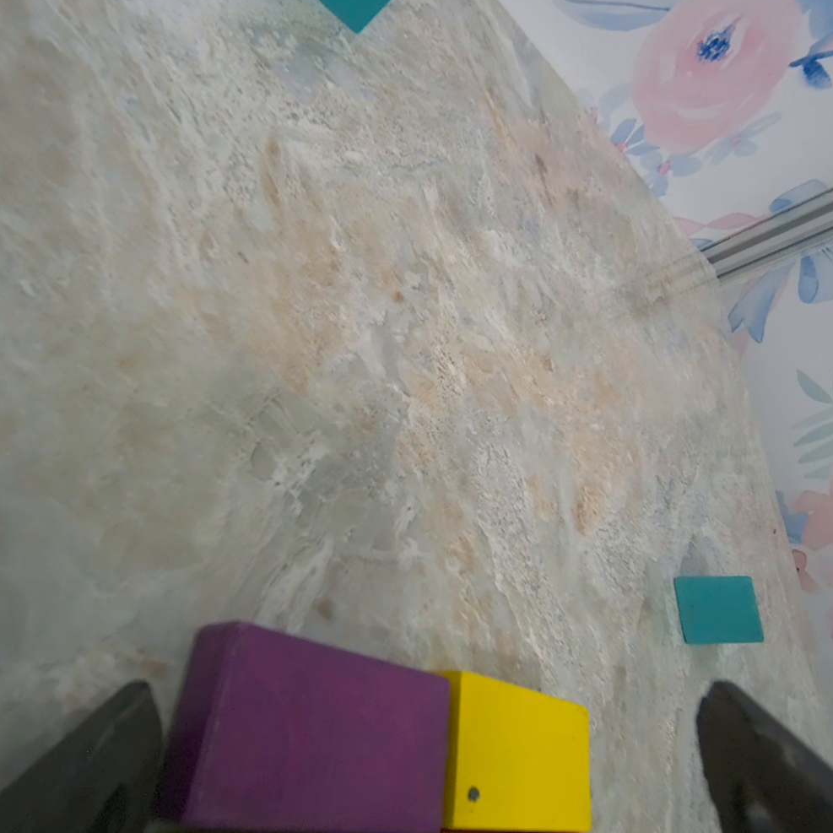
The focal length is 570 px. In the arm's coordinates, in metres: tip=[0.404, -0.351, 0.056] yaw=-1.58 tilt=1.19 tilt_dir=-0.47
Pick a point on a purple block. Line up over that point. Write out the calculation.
Purple block: pixel (310, 731)
Spot straight below the gripper: (330, 707)
Error right in the image ≈ -0.005 m
Error up in the image ≈ -0.003 m
Image right, in the arm's axes = (cos(yaw), sin(yaw)) = (cos(-1.58), sin(-1.58)) = (-0.009, -1.000)
Image up, in the arm's axes = (-sin(yaw), cos(yaw)) = (1.000, -0.009)
Move = error right × image right + error up × image up = -0.005 × (-0.009, -1.000) + (-0.003) × (1.000, -0.009) = (-0.003, 0.005) m
Target = tip + move = (0.404, -0.351) + (-0.003, 0.005) = (0.401, -0.346) m
Length of the move = √((-0.003)² + 0.005²) = 0.006 m
Lined up to begin with (within 0.02 m)? 0.006 < 0.02, so yes
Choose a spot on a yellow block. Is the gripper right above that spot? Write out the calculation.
Yellow block: pixel (514, 752)
Spot straight below the gripper: (330, 707)
Error right in the image ≈ 0.060 m
Error up in the image ≈ -0.008 m
Image right, in the arm's axes = (cos(yaw), sin(yaw)) = (cos(-1.58), sin(-1.58)) = (-0.009, -1.000)
Image up, in the arm's axes = (-sin(yaw), cos(yaw)) = (1.000, -0.009)
Move = error right × image right + error up × image up = 0.060 × (-0.009, -1.000) + (-0.008) × (1.000, -0.009) = (-0.009, -0.060) m
Target = tip + move = (0.404, -0.351) + (-0.009, -0.060) = (0.395, -0.411) m
Length of the move = √((-0.009)² + (-0.060)²) = 0.061 m
Lined up (within 0.02 m)? 0.061 ≥ 0.02, so no
